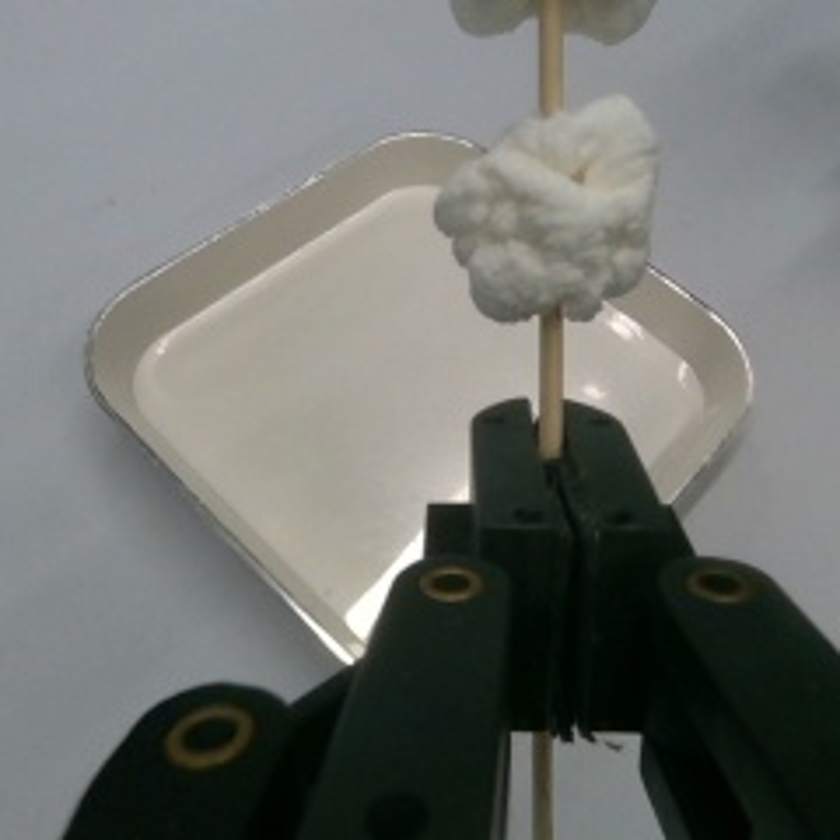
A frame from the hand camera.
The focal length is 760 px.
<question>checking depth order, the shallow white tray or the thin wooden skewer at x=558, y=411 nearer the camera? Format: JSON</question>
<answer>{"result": "thin wooden skewer"}</answer>
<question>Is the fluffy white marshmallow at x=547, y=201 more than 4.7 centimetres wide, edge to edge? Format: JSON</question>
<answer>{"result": false}</answer>
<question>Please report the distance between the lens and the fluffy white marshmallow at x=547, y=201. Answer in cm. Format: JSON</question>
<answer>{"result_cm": 8.6}</answer>
